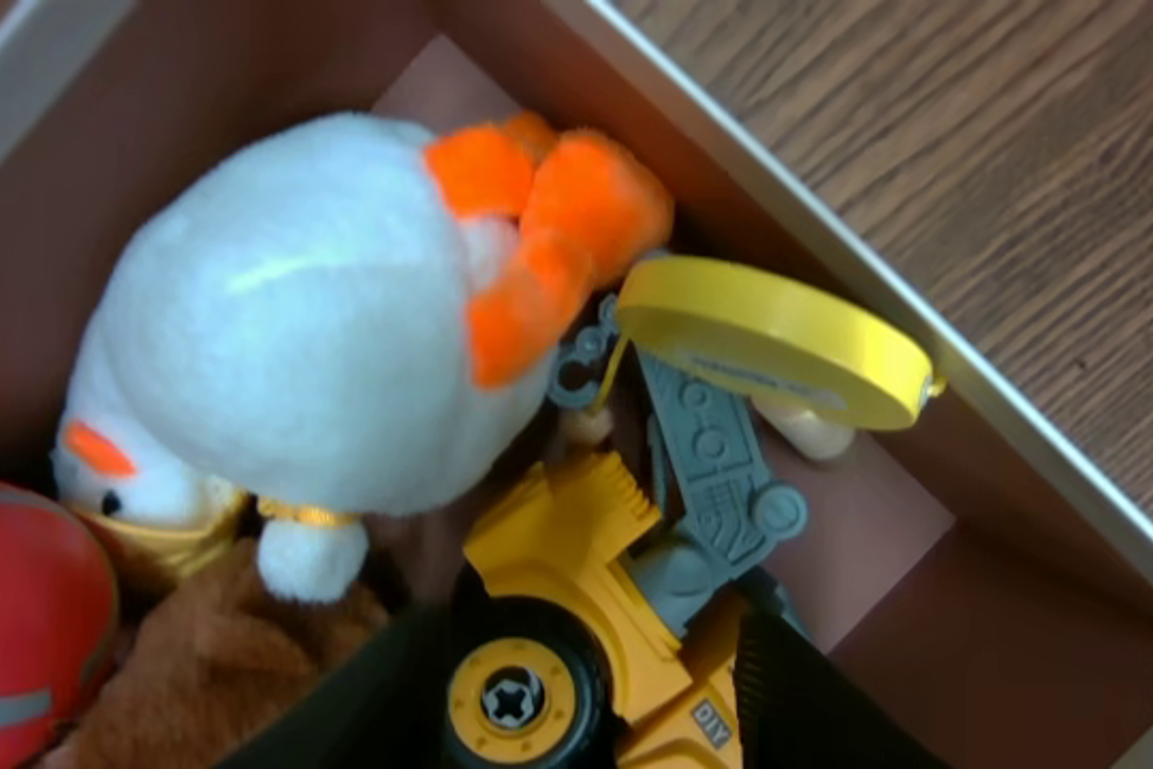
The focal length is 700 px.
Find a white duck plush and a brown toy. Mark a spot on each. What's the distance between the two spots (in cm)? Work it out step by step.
White duck plush: at (346, 295), depth ≈ 11.1 cm
Brown toy: at (238, 650), depth ≈ 12.7 cm
Difference in the image plane ≈ 6.8 cm
Depth difference = 12.7 − 11.1 = 1.6 cm
Total distance = √(difference in the image plane² + depth difference²) = √(6.8² + 1.6²) = 7.0 cm
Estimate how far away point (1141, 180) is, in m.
0.179
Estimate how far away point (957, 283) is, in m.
0.181
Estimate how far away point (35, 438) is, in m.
0.164
